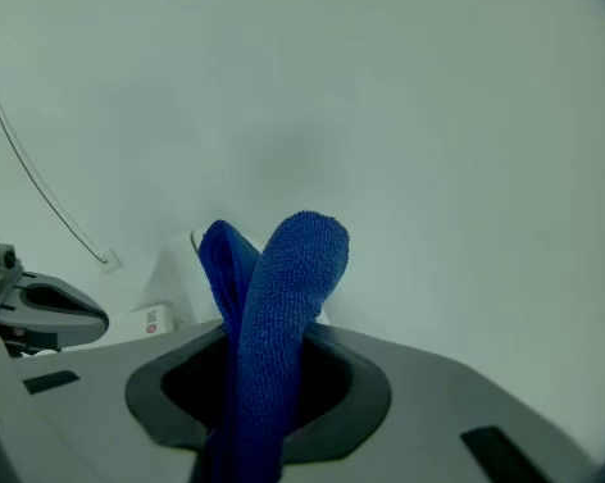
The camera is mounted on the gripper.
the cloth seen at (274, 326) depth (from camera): 7.4 cm
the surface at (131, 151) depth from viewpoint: 46.1 cm
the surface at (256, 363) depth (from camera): 6.8 cm
